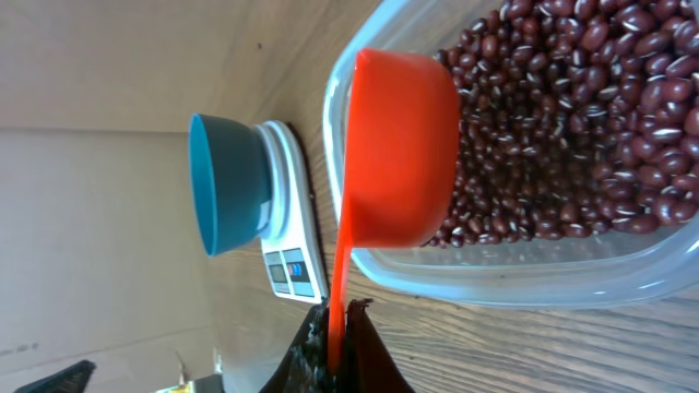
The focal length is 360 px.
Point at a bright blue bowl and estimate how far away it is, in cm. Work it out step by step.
Pixel: (232, 189)
Edges: (224, 119), (237, 245)
Size in pixels = sqrt((237 - 224)**2 + (245 - 119)**2) = 127 px
Actual size ~ 13.6 cm
Depth = focal length * actual size / size in pixels = 360 * 13.6 / 127 = 38.6 cm
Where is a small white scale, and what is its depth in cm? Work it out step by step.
Pixel: (289, 236)
Edges: (268, 121), (300, 300)
Size in pixels = sqrt((300 - 268)**2 + (300 - 121)**2) = 182 px
Actual size ~ 21.4 cm
Depth = focal length * actual size / size in pixels = 360 * 21.4 / 182 = 42.3 cm
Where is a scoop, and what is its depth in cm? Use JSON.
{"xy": [401, 151], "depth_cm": 9.2}
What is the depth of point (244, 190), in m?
0.361
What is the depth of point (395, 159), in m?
0.091
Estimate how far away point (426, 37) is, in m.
0.152
